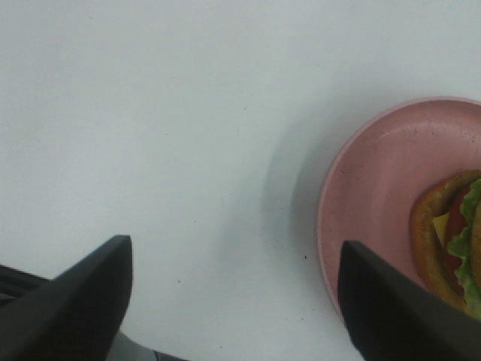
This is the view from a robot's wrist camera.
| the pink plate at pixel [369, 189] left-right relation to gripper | Right. |
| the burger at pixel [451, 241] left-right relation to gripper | Right. |
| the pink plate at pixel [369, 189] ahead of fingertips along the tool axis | 6 in. |
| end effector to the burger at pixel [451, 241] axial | 4 in. |
